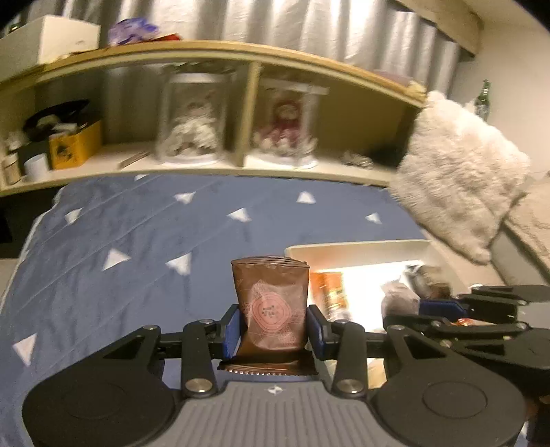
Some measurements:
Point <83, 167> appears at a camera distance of 492 millimeters.
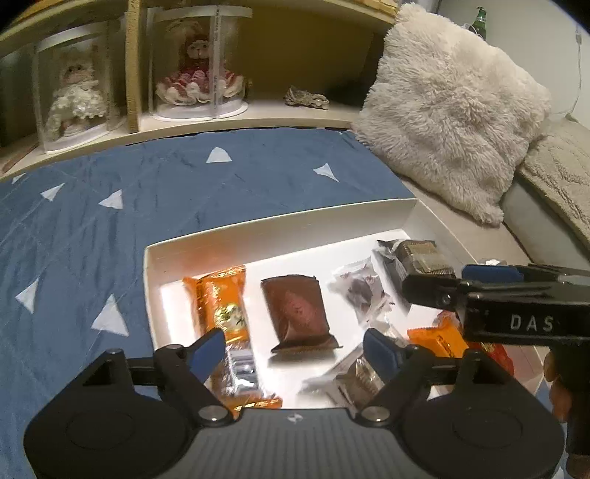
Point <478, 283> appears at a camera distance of 111 millimeters.
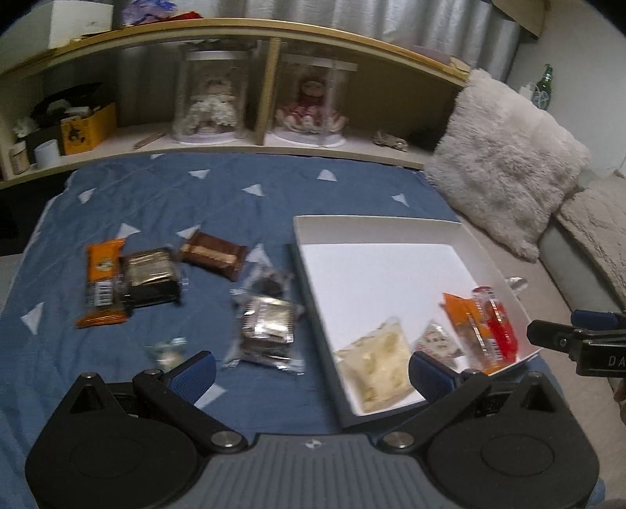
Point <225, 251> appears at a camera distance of 363 millimeters.
